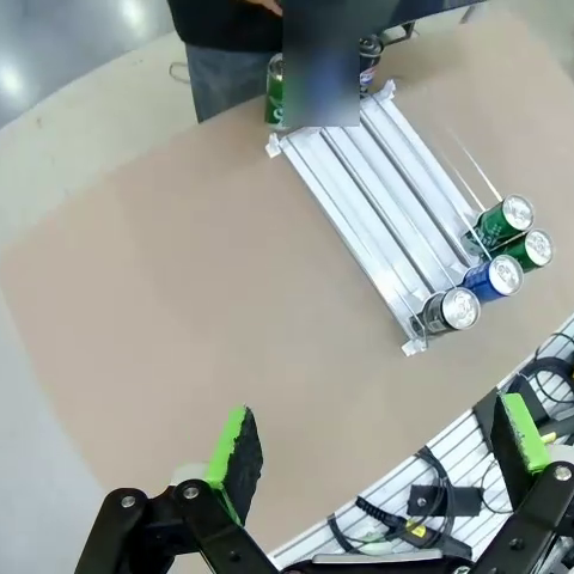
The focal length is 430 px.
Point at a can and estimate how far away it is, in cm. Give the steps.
Location: (495, 280)
Edge pixels: (485, 263), (503, 297)
Size in pixels = √((503 − 485)² + (297 − 263)²) = 38 px
Actual size ≈ 4.8 cm
Depth = focal length × actual size / size in pixels = 430 × 4.8 / 38 = 54.3 cm
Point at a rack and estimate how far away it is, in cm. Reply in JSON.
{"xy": [386, 194], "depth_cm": 66.0}
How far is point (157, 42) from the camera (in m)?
1.575
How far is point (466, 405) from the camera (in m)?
0.635
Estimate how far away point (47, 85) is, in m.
1.430
